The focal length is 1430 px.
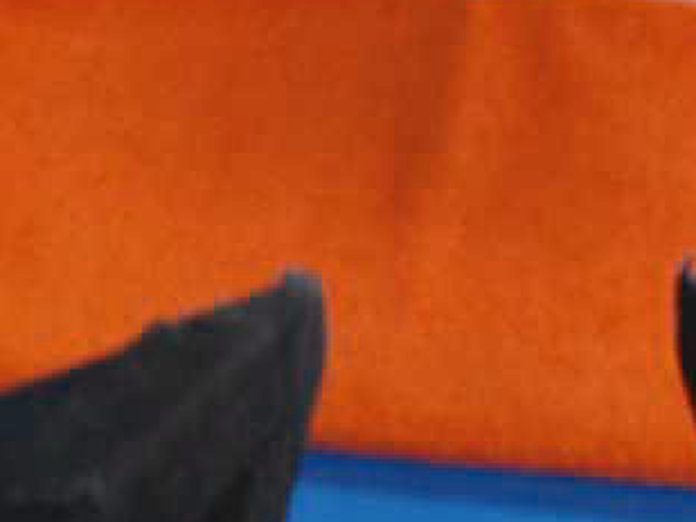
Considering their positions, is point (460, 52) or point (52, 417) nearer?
point (52, 417)

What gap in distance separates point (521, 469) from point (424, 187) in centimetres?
8.3

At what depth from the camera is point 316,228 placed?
374mm

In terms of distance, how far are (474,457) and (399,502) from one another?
0.020 metres

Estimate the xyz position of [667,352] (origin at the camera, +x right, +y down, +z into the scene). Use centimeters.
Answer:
(7.8, 2.2, 34.5)

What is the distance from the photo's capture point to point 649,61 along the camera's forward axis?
1.301 ft

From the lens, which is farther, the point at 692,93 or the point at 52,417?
the point at 692,93

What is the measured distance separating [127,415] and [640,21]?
1.079ft

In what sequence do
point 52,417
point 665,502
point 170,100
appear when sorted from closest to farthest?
1. point 52,417
2. point 665,502
3. point 170,100

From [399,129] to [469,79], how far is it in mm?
26

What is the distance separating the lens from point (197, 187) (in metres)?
0.383

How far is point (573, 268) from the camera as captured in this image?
14.25 inches

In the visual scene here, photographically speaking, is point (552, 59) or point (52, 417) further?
point (552, 59)

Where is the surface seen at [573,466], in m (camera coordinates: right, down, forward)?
(0.053, 0.049, 0.335)

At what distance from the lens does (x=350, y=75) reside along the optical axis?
0.401 meters

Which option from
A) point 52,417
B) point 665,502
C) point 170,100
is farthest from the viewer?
point 170,100

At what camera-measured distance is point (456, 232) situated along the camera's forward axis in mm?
371

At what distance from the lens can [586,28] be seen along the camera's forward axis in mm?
403

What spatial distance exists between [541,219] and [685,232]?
0.123ft

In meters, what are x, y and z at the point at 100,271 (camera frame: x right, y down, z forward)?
(-0.063, 0.003, 0.371)

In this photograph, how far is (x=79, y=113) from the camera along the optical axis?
0.397 metres

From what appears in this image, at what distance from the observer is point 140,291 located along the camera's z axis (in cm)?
36.7

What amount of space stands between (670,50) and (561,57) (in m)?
0.031
